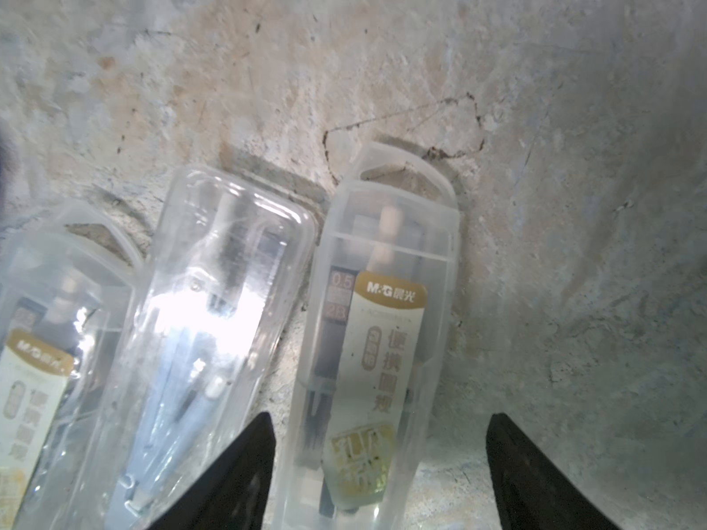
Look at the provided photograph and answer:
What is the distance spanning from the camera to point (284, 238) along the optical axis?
11.3 cm

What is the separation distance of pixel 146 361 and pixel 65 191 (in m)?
0.066

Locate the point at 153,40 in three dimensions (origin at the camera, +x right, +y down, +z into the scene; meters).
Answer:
(-0.070, -0.074, 0.111)

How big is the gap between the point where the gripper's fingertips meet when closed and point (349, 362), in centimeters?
2.2

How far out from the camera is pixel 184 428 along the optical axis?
122 millimetres

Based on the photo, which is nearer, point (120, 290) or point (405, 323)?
point (405, 323)

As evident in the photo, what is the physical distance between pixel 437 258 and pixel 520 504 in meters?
0.071

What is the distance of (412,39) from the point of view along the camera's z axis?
0.102 meters

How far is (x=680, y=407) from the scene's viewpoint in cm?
10.5

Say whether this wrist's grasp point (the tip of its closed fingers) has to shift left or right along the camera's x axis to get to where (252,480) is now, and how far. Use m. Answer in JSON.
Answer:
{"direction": "left", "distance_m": 0.037}

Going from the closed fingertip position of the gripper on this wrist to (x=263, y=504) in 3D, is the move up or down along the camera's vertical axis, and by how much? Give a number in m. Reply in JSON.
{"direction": "down", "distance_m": 0.019}

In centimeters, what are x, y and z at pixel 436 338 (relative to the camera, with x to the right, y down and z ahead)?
(3.2, 2.6, 11.1)

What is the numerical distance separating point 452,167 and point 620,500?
14.0cm

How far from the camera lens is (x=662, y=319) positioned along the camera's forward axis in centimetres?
10.3

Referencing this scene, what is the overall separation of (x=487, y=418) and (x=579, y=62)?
0.125m

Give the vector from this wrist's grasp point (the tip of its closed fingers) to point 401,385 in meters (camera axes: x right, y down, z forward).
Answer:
(0.008, -0.013, 0.001)

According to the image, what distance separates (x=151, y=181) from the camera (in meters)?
0.116

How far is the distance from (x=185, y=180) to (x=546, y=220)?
133 mm

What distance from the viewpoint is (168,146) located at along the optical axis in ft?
0.375

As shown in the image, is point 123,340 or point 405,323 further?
point 123,340

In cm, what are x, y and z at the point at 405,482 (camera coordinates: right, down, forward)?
(2.1, 8.1, 11.8)

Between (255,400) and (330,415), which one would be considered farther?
(255,400)

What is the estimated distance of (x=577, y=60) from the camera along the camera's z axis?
9.7cm

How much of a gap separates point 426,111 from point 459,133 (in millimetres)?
14

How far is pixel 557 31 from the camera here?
0.097 meters
